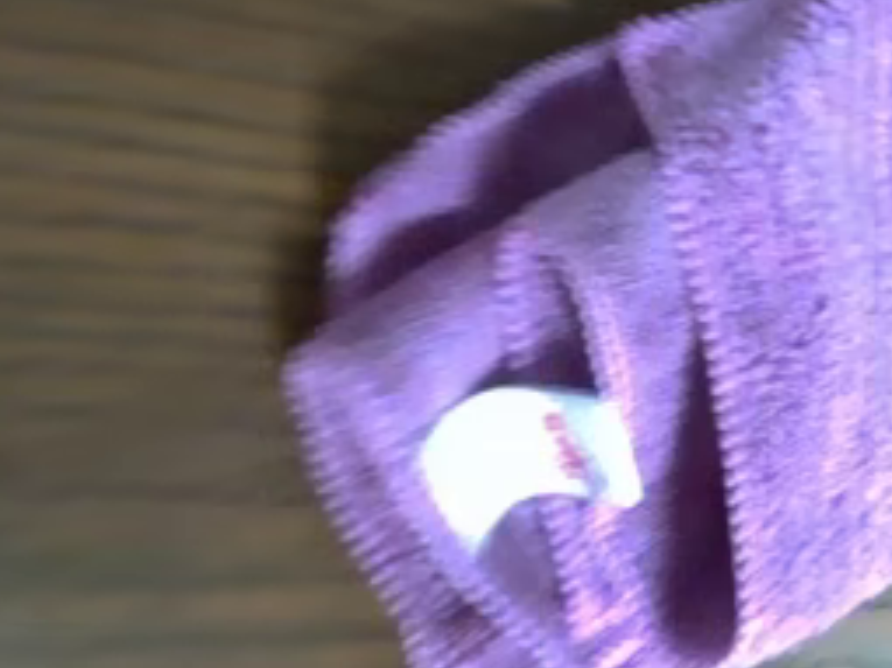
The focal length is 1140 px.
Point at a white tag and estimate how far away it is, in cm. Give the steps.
Location: (526, 442)
Edges: (429, 485), (624, 429)
Size in the image = √((624 - 429)² + (485 - 429)²) = 203 px
Physical size ≈ 3.0 cm
Depth = focal length × physical size / size in the image = 1140 × 3.0 / 203 = 16.8 cm
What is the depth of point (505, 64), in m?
0.196
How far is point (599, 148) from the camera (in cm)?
18.8
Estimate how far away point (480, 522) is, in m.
0.171
